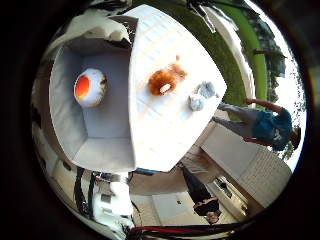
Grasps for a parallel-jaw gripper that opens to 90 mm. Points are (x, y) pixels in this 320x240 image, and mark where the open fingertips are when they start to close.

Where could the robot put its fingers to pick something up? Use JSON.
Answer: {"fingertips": [[158, 66], [178, 85]]}

